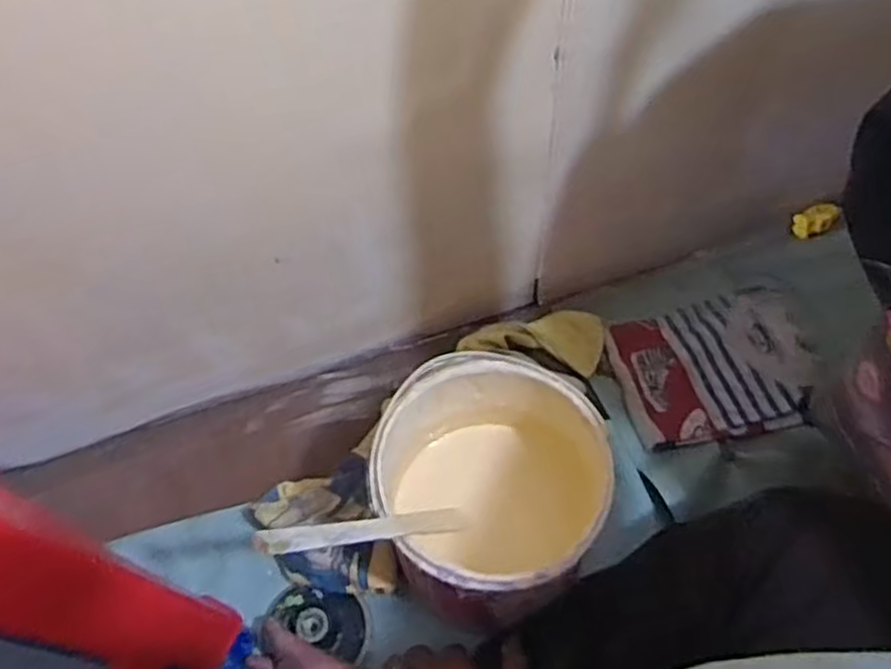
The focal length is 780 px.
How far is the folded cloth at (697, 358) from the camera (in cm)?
82.1
